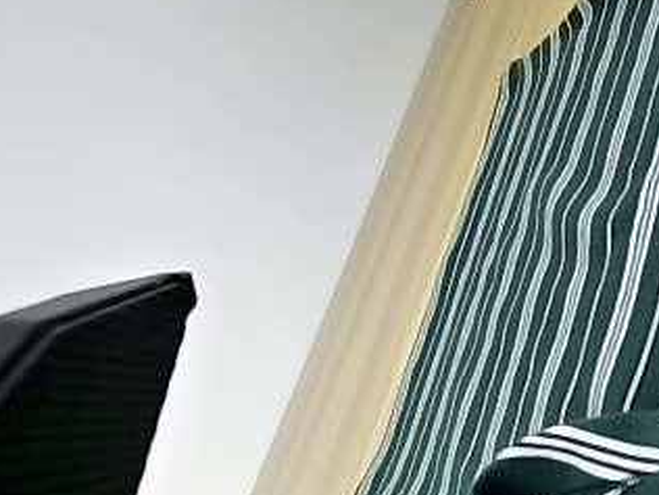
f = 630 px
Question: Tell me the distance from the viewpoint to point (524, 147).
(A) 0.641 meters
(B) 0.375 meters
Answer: (B)

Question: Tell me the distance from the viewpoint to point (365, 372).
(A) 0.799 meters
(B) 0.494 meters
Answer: (B)

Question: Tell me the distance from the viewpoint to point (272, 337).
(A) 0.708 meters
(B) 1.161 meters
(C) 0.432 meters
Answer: (A)

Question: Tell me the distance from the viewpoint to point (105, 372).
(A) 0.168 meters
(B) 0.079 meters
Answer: (B)

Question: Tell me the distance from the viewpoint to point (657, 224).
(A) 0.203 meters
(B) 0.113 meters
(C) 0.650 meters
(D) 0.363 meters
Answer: (A)

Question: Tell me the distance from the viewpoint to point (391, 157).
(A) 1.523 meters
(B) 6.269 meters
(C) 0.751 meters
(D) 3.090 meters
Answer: (C)

